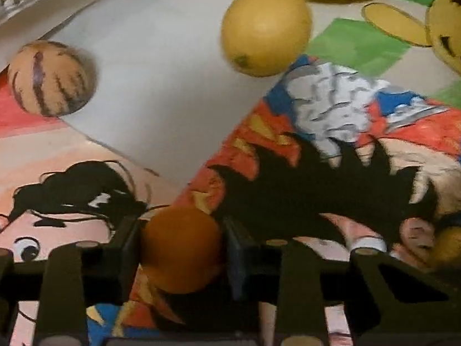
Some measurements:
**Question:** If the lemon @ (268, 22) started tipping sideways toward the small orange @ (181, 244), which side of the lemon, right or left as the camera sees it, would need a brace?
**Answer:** Left

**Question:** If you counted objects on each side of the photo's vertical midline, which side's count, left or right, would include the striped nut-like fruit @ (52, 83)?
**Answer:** Left

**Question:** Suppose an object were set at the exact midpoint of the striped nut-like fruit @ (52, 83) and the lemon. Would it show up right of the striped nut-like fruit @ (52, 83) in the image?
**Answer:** Yes

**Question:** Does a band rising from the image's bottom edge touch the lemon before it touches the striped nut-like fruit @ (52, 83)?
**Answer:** No

